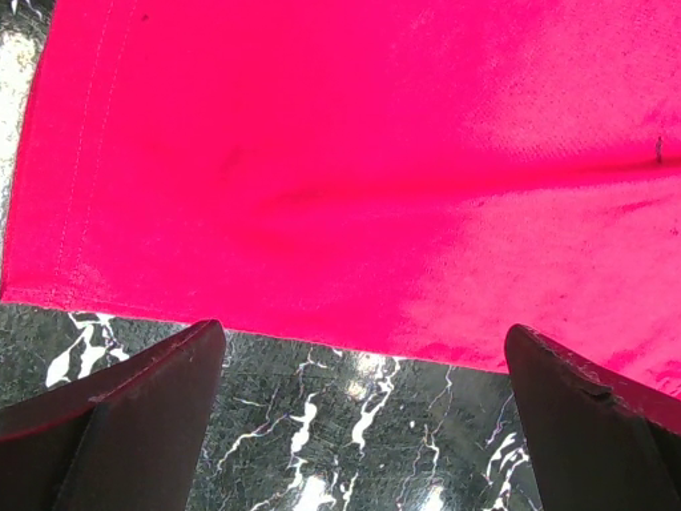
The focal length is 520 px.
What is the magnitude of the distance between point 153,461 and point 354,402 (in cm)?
17.2

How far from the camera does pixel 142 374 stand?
100 millimetres

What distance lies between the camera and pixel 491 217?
0.837ft

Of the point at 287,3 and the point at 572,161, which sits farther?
the point at 572,161

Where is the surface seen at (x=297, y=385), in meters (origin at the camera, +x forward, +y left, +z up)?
(0.251, 0.021, -0.063)

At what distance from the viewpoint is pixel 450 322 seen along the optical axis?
270mm

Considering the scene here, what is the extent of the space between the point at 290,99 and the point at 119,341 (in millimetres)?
120

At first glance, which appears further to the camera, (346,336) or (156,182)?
(346,336)

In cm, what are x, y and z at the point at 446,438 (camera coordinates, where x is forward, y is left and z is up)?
(29.9, -6.2, -10.8)

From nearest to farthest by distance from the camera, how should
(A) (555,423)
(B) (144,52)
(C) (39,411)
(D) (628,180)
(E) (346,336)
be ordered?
1. (C) (39,411)
2. (A) (555,423)
3. (B) (144,52)
4. (E) (346,336)
5. (D) (628,180)

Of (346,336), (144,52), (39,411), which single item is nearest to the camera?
(39,411)

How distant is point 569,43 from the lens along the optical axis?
23.9 centimetres

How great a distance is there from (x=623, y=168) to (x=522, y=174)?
0.07m

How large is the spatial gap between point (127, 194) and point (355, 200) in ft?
0.30

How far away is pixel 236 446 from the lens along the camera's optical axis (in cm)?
25.1

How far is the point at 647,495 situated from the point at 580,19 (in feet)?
0.76

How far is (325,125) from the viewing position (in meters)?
0.21

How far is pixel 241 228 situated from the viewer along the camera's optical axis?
21.4 cm

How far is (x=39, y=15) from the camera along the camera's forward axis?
17.1cm

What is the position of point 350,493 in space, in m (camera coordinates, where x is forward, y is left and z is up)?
(0.287, -0.006, -0.134)

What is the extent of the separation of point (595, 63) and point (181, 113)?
0.20 metres

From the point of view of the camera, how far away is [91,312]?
0.21m

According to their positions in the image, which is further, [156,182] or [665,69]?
[665,69]
